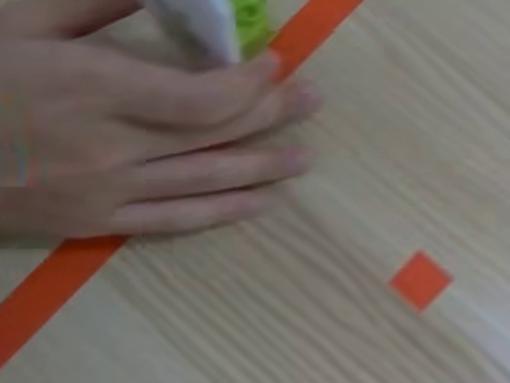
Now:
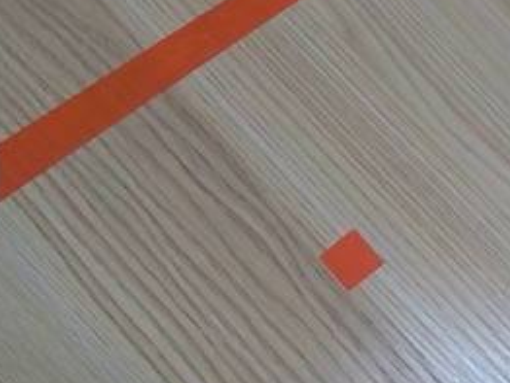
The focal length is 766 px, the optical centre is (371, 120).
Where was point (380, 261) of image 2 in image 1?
[449, 278]
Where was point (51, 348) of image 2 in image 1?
out of view
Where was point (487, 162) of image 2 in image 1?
out of view
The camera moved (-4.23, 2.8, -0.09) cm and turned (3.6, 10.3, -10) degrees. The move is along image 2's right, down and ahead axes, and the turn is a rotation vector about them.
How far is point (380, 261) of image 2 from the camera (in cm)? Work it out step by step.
Same point in image 1: (449, 278)
Lens distortion: small
Corrected for the turn = (449, 278) rotated by (-3.6, -10.3, 10) degrees = (278, 328)
Parallax in x = 278 - 380 = -102 px
Pixels from centre = 278 - 371 = -93 px
Depth = (focal length * move right - pixels from centre * move ahead) / parallax = (766 * (-4.23) - (-93) * (-0.09)) / (-102) = (-3240.18 - 8.37) / (-102) = -3248.55 / (-102) = 31.8 cm
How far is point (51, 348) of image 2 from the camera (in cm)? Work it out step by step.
Same point in image 1: out of view, so can't triangulate
Depth ≈ 27.4 cm
